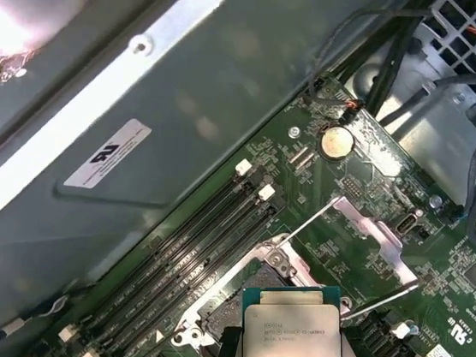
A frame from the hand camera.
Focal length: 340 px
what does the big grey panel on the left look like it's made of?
It looks like sheet metal.
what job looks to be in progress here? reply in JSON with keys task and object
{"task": "installing or removing a processor at the motherboard socket", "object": "CPU"}
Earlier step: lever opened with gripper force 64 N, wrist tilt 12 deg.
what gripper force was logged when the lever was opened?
64 N
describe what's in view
A close view inside a computer case shows a green motherboard with an open CPU socket, memory slots and a coin battery, a grey metal panel at left, and a processor held at the bottom edge.
Give me the width of the coin battery at pixel (336, 143), please. Use inches. A rough figure will do. Number only.
1
